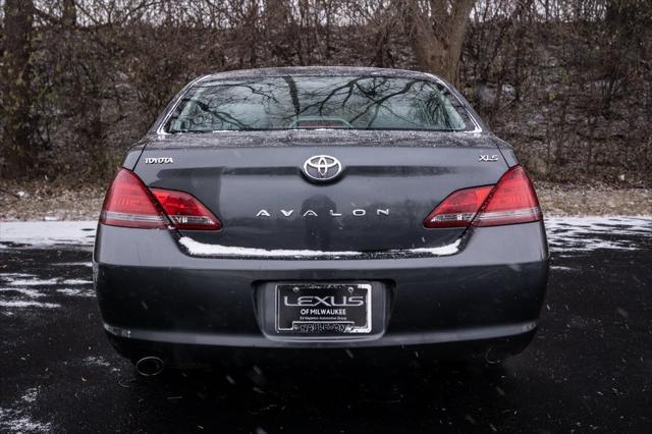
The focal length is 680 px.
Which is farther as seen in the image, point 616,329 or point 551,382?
point 616,329

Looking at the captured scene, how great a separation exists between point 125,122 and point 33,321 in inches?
334

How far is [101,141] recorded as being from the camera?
12.0 meters

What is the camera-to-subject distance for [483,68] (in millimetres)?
13461

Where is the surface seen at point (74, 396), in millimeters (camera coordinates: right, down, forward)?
(-1103, 790, 3006)

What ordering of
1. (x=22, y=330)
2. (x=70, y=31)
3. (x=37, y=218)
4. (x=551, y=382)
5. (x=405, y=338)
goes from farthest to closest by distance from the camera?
(x=70, y=31) > (x=37, y=218) > (x=22, y=330) > (x=551, y=382) > (x=405, y=338)

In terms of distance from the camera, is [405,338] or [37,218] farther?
[37,218]

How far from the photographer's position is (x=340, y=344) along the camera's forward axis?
2.38 m

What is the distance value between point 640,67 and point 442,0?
406 centimetres

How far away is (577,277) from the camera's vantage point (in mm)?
5477

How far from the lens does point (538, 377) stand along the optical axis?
10.6ft

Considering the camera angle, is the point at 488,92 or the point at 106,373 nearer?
the point at 106,373

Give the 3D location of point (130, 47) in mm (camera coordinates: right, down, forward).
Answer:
(-3294, -2864, 11555)

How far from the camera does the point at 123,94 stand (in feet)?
39.1

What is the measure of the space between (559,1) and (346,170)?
11955 millimetres

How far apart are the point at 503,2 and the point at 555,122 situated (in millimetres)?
2515

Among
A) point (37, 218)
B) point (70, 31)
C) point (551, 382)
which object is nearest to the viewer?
point (551, 382)

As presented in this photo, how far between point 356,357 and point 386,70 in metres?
1.91

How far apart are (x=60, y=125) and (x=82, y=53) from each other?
1330 mm

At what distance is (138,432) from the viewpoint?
260 cm

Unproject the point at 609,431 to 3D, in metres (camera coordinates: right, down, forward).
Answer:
(1.08, 0.82, 2.61)

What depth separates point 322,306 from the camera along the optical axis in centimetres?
238

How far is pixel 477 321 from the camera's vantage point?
2455 mm
